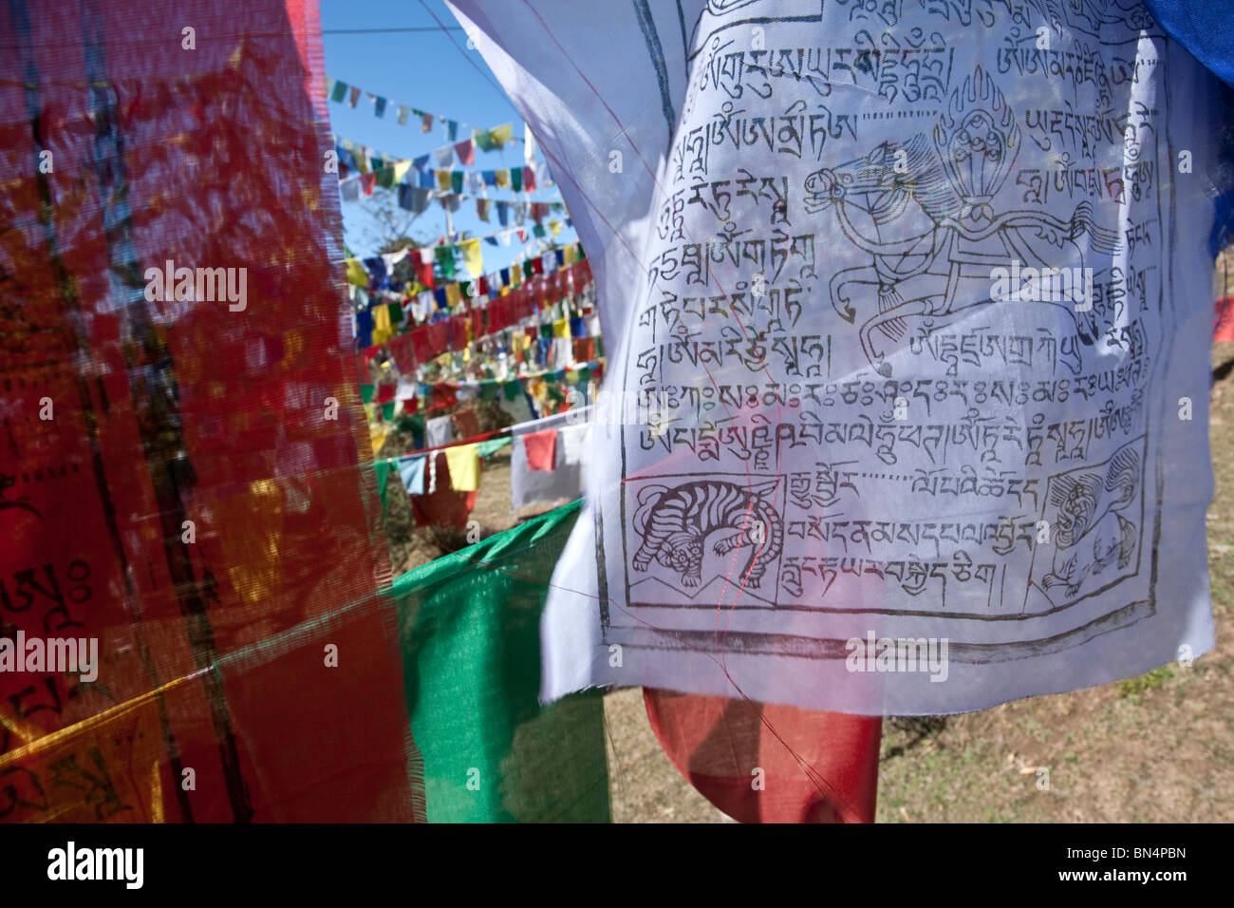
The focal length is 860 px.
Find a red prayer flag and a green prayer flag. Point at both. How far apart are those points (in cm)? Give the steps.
Red prayer flag: at (772, 757), depth ≈ 72.8 cm
Green prayer flag: at (496, 687), depth ≈ 72.2 cm
Difference across the image ≈ 23.9 cm
Depth difference = 72.8 − 72.2 = 0.6 cm
Total distance = √(difference across the image² + depth difference²) = √(23.9² + 0.6²) = 23.9 cm
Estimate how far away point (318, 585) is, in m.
0.599
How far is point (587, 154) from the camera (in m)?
0.631
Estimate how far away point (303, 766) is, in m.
0.603
